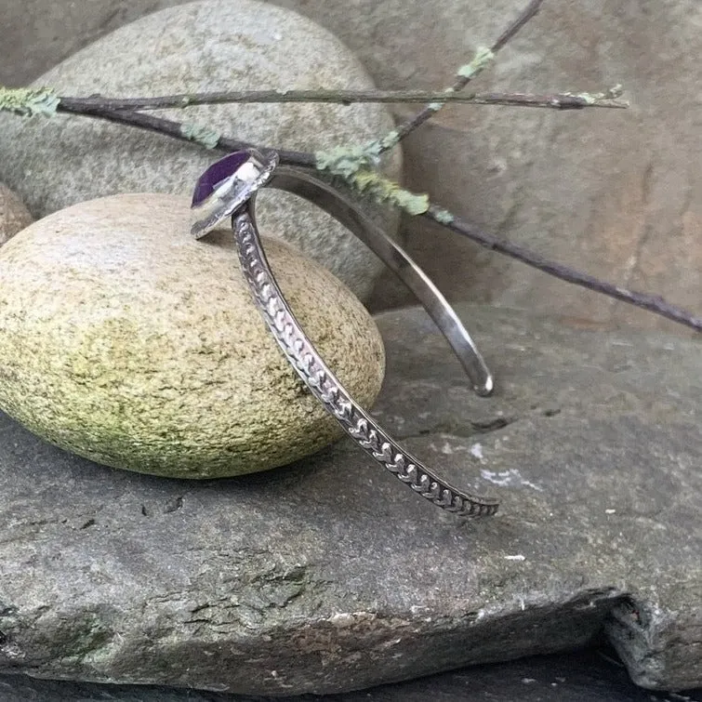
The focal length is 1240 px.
Query: Between the sterling silver bangle and the branching twig at [342, 99], what's closest to the camera?
Result: The sterling silver bangle.
